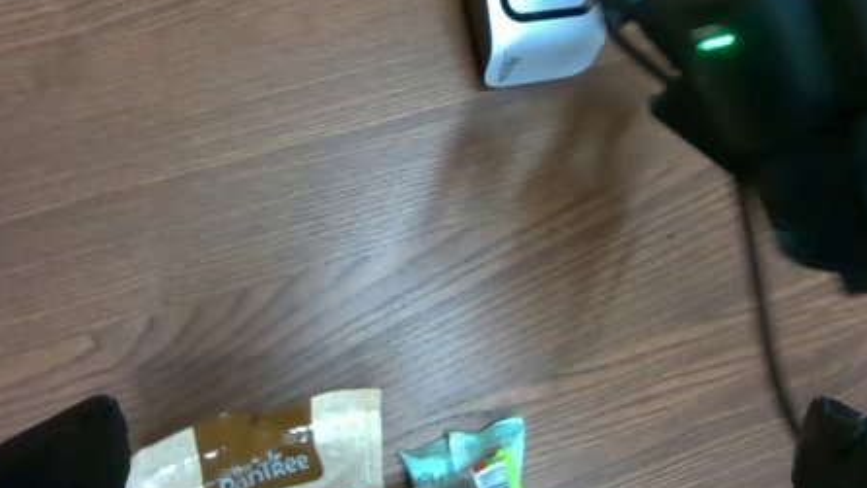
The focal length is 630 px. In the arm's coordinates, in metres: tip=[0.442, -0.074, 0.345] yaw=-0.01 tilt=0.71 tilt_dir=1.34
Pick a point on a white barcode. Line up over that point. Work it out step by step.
White barcode: at (494, 479)
Going straight down, the gripper lands at: (353, 376)
Offset right in the image: about 0.085 m
Offset up in the image: about -0.058 m
Image right, in the arm's axes = (cos(yaw), sin(yaw)) = (cos(-0.01), sin(-0.01)) = (1.000, -0.010)
Image up, in the arm's axes = (-sin(yaw), cos(yaw)) = (0.010, 1.000)
Move = offset right * image right + offset up * image up = 0.085 * (1.000, -0.010) + (-0.058) * (0.010, 1.000) = (0.084, -0.059) m
Target = tip + move = (0.442, -0.074) + (0.084, -0.059) = (0.526, -0.133) m
Distance to move = sqrt(0.084^2 + (-0.059)^2) = 0.103 m
Lined up before moving (within 0.02 m)? 0.103 >= 0.02, so no
